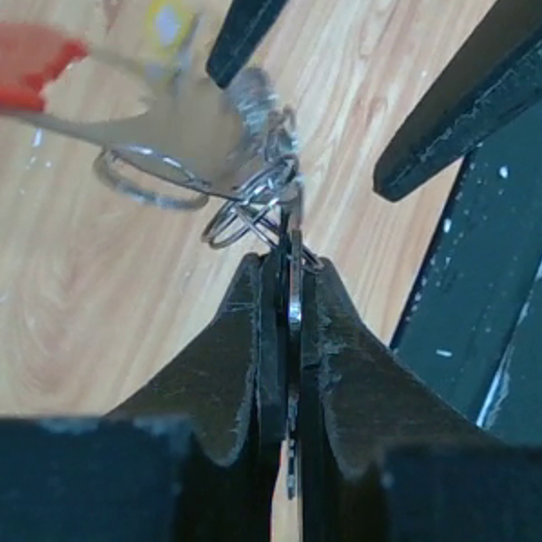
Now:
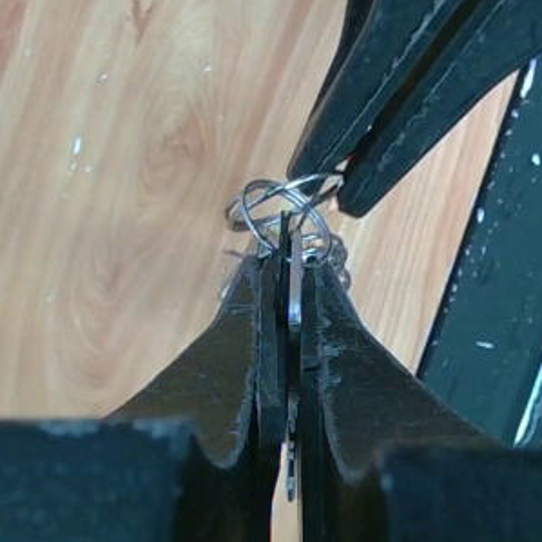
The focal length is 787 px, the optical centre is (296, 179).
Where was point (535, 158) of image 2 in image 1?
[503, 171]
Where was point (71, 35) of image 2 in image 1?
[35, 19]
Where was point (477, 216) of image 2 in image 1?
[444, 226]
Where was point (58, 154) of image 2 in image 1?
[16, 147]
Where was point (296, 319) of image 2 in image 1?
on the gripper
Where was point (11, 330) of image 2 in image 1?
out of view
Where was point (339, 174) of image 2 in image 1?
moved
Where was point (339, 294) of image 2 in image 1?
on the gripper
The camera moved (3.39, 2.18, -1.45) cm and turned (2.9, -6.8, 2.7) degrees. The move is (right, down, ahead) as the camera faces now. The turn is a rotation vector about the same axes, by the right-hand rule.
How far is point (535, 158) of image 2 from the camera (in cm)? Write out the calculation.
Match in image 1: (503, 171)
Lens distortion: small
Without the rotation = (503, 171) rotated by (-2.9, 6.8, -2.7) degrees = (607, 199)
Shift in x = 607 - 535 = 72 px
Pixels from centre = 607 - 296 = 311 px
Depth = (focal length · move right - pixels from centre · move ahead) / shift = (787 · 3.39 - 311 · (-1.45)) / 72 = (2667.93 - (-450.95)) / 72 = 3118.88 / 72 = 43.3 cm
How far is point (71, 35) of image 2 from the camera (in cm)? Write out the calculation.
Match in image 1: (35, 19)
Lens distortion: small
Without the rotation = (35, 19) rotated by (-2.9, 6.8, -2.7) degrees = (131, 74)
Shift in x = 131 - 71 = 60 px
Pixels from centre = 131 - 296 = -165 px
Depth = (focal length · move right - pixels from centre · move ahead) / shift = (787 · 3.39 - (-165) · (-1.45)) / 60 = (2667.93 - 239.25) / 60 = 2428.68 / 60 = 40.5 cm
